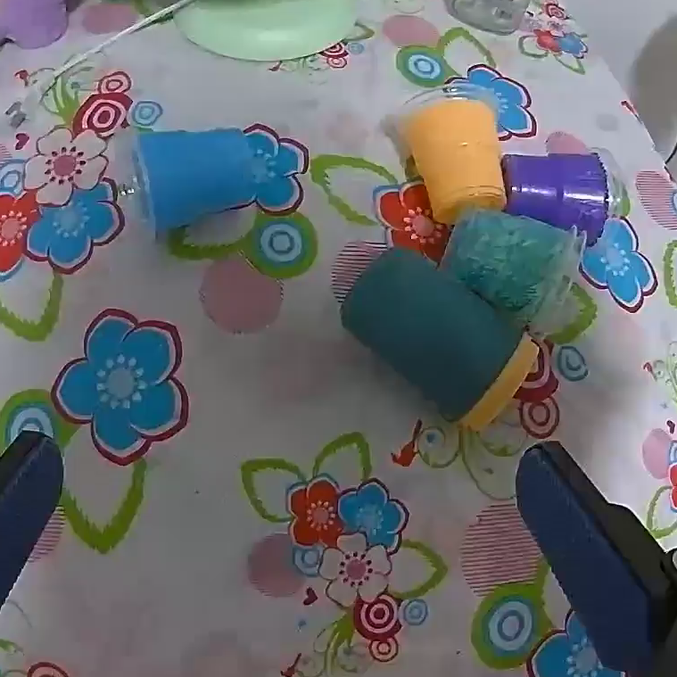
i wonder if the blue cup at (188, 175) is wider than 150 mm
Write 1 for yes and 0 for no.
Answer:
0
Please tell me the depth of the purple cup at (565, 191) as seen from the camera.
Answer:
It's 330 mm away.
